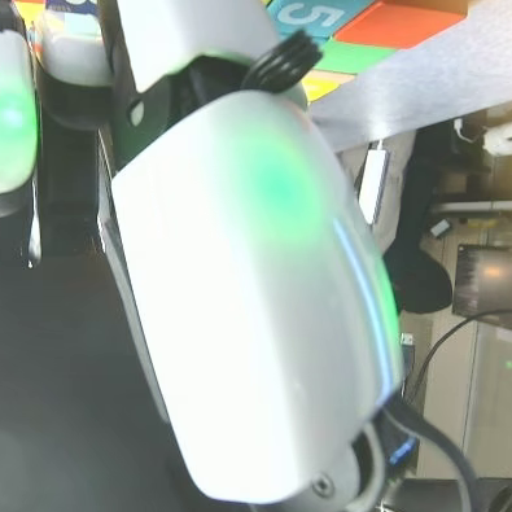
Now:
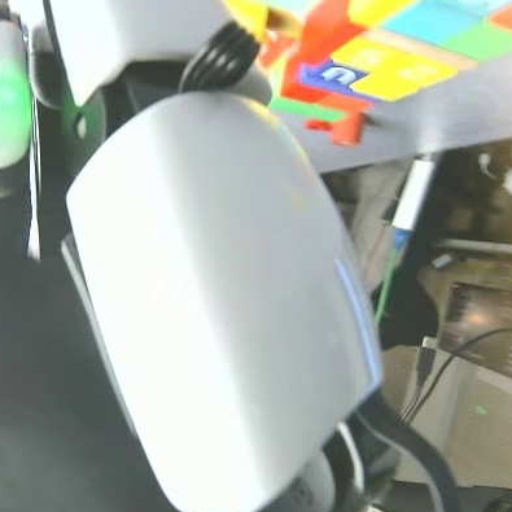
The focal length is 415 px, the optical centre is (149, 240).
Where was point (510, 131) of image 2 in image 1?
[448, 112]
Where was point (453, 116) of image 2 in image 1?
[388, 105]
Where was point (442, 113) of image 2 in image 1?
[373, 105]
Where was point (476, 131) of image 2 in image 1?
[415, 116]
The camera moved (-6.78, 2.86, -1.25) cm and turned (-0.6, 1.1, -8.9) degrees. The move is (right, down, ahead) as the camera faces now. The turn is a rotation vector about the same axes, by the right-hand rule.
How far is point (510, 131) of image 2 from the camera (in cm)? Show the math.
In image 1: (448, 112)
Lens distortion: too large to triangulate
Depth ≈ 38.3 cm
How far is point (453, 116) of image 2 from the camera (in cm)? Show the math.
In image 1: (388, 105)
Lens distortion: too large to triangulate
Depth ≈ 38.6 cm
